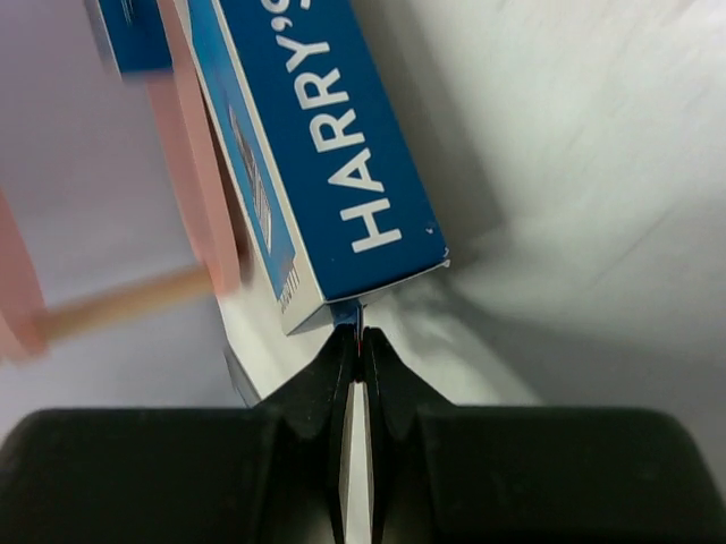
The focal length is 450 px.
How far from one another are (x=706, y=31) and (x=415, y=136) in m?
0.081

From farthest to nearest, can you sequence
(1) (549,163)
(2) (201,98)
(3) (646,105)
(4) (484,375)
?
(2) (201,98) → (4) (484,375) → (1) (549,163) → (3) (646,105)

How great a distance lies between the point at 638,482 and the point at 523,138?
90mm

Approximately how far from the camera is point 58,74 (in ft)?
1.667

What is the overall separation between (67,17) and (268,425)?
0.633 m

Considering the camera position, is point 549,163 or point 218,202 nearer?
point 549,163

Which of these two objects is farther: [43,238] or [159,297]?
[43,238]

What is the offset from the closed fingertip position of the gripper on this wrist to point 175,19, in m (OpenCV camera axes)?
(-0.115, -0.178, 0.131)

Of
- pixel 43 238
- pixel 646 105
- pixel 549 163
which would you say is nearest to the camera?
pixel 646 105

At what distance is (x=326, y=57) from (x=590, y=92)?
6.3 centimetres

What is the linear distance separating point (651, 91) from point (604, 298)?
44 millimetres

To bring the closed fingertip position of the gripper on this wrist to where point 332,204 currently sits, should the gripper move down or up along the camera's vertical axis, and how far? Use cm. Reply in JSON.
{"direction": "up", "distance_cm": 3.4}

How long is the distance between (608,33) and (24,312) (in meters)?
0.421

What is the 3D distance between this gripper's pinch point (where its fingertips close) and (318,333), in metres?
0.144

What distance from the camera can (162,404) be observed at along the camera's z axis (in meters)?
0.715

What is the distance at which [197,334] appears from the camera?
2.314 ft

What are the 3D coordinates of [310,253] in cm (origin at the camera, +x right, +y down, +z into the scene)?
(-1.2, -0.4, 10.3)

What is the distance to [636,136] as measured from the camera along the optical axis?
0.272 feet

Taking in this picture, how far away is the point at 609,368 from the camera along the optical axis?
10.3cm

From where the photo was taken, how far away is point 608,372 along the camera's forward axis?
10.4cm

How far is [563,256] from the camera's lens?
0.105 meters

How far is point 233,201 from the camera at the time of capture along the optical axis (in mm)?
364

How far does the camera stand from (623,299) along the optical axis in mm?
95

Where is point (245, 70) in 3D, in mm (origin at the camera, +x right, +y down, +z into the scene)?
(-29, -50, 110)

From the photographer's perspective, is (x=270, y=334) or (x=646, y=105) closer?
(x=646, y=105)

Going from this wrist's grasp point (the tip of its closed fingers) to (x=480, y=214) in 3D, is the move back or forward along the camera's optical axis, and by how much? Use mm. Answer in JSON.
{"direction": "back", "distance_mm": 23}

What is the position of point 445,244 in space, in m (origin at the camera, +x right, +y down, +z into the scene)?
(0.020, -0.006, 0.108)
